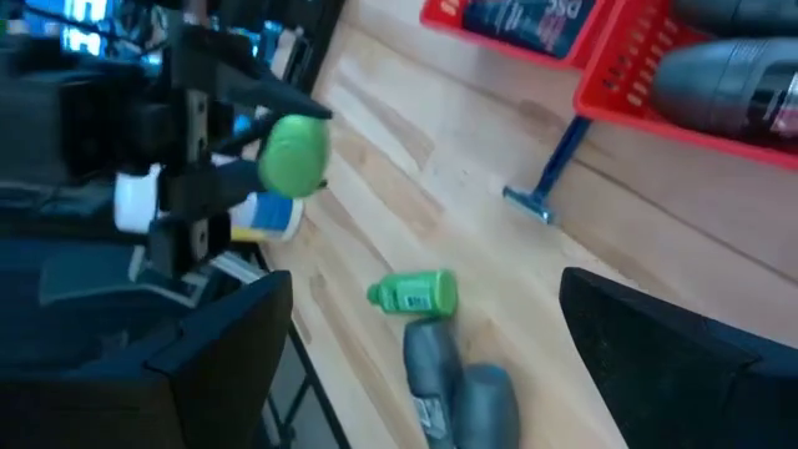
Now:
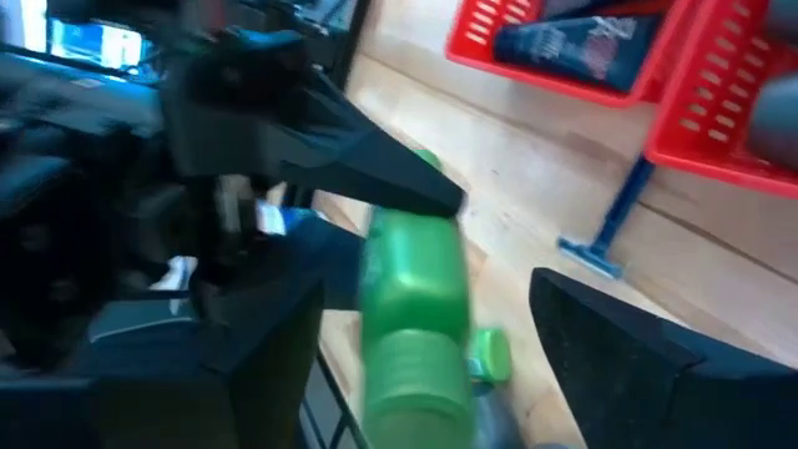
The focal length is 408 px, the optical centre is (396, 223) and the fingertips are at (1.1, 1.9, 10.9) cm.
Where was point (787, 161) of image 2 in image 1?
[676, 116]
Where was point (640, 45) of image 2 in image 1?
[580, 22]
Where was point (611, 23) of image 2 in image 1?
[563, 4]
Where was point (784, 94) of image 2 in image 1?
[677, 61]
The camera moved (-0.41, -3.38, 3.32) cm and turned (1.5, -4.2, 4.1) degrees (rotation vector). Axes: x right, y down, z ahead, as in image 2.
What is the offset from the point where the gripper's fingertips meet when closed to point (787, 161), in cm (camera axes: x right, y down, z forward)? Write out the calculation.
In image 1: (676, 116)
Lens distortion: small
With the camera's turn undone = (676, 116) rotated by (-1.5, 4.2, -4.1) degrees = (711, 100)
Disparity in x = 711 - 787 = -76 px
Pixels from centre = 711 - 396 = 315 px
Depth = (focal length · move right - pixels from centre · move ahead) / disparity = (408 · (-0.41) - 315 · 3.32) / (-76) = (-167.28 - 1045.8) / (-76) = -1213.08 / (-76) = 16.0 cm
Right of the camera ≈ 15.6 cm
Down from the camera ≈ -2.5 cm
From the fingertips = (right, down, depth) - fingertips = (15.6, -2.5, 16.0) - (1.1, 1.9, 10.9) = (14.5, -4.4, 5.1) cm
Between the fingers? no
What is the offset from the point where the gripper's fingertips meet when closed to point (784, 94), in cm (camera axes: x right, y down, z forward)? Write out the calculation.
In image 1: (677, 61)
Lens distortion: small
With the camera's turn undone = (677, 61) rotated by (-1.5, 4.2, -4.1) degrees = (707, 43)
Disparity in x = 707 - 784 = -77 px
Pixels from centre = 707 - 396 = 311 px
Depth = (focal length · move right - pixels from centre · move ahead) / disparity = (408 · (-0.41) - 311 · 3.32) / (-77) = (-167.28 - 1032.52) / (-77) = -1199.8 / (-77) = 15.6 cm
Right of the camera ≈ 15.1 cm
Down from the camera ≈ -5.0 cm
From the fingertips = (right, down, depth) - fingertips = (15.1, -5.0, 15.6) - (1.1, 1.9, 10.9) = (14.0, -6.9, 4.7) cm
Between the fingers? no
